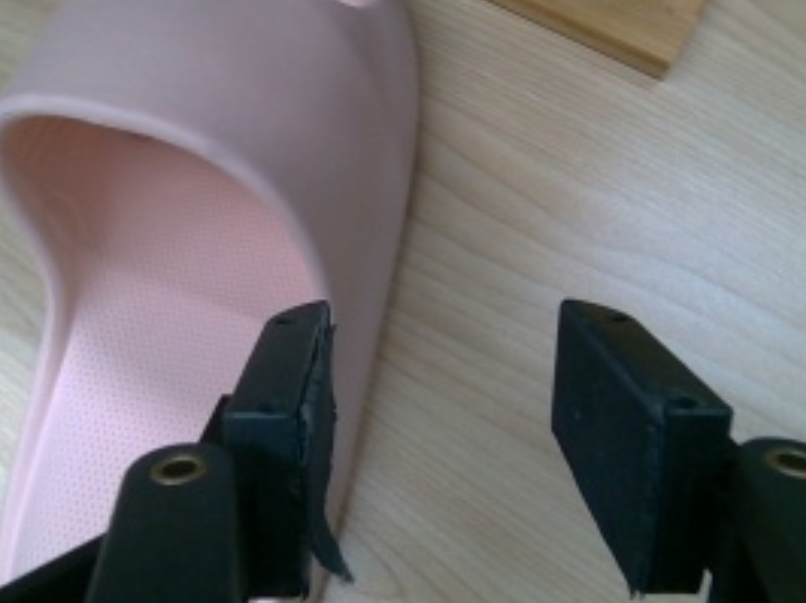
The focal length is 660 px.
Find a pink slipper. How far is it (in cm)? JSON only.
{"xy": [201, 119], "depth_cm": 14.0}
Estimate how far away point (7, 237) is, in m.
0.224
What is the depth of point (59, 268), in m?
0.176
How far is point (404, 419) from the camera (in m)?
0.200
